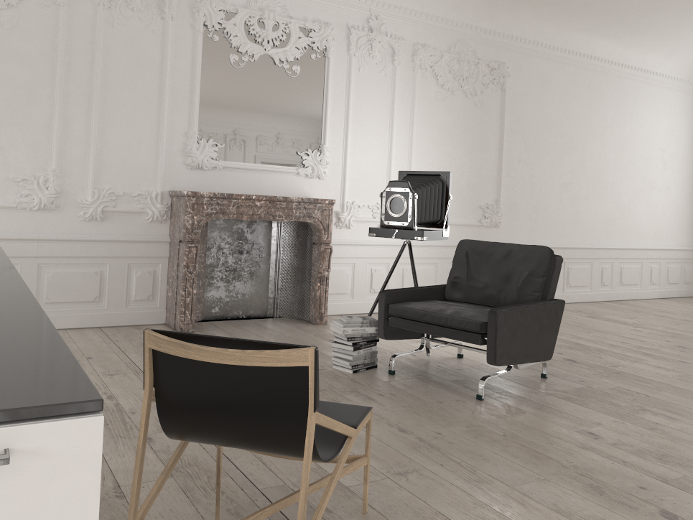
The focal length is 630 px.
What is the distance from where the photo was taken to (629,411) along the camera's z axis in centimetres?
403

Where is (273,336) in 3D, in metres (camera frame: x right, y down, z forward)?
(-0.65, 0.67, 5.67)

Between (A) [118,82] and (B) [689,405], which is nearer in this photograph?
(B) [689,405]

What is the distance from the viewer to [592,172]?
29.3 ft

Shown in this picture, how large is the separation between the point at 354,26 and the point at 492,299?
3.58m

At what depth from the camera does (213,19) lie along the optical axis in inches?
231

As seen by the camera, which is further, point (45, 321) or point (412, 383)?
point (412, 383)

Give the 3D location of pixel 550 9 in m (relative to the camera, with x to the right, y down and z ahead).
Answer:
(2.57, -3.15, 7.77)

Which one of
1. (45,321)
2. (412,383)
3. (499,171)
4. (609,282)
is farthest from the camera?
(609,282)

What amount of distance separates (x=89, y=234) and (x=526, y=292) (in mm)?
3689

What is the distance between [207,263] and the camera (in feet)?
20.5

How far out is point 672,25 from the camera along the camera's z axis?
8247mm

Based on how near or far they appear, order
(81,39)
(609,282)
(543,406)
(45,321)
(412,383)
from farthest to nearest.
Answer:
1. (609,282)
2. (81,39)
3. (412,383)
4. (543,406)
5. (45,321)

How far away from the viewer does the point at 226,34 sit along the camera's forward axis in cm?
597

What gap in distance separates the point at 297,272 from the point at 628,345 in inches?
128

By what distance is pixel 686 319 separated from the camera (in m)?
7.97

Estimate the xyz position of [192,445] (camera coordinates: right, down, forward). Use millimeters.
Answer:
(-732, 879, 3108)

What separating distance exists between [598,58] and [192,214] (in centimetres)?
636

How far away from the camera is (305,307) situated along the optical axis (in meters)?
6.49

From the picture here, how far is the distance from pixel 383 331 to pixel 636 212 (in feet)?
21.4

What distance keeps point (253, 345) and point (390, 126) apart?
552 centimetres

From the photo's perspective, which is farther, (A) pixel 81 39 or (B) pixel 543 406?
(A) pixel 81 39

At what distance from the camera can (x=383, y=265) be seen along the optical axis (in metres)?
7.20
